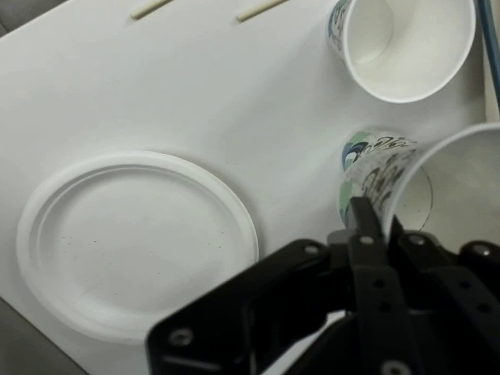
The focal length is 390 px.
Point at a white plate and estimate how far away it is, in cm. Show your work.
Pixel: (135, 237)
Edge pixels: (38, 299), (215, 176)
Apparent size = sqrt((215 - 38)^2 + (299 - 176)^2) = 216 px
Physical size ≈ 22.2 cm
Distance from the camera = focal length * physical size / apparent size = 390 * 22.2 / 216 = 40.1 cm
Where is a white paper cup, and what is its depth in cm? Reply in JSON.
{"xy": [401, 32], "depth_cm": 34.2}
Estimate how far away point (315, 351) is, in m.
0.09
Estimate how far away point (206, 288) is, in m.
0.43
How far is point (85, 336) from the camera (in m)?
0.44
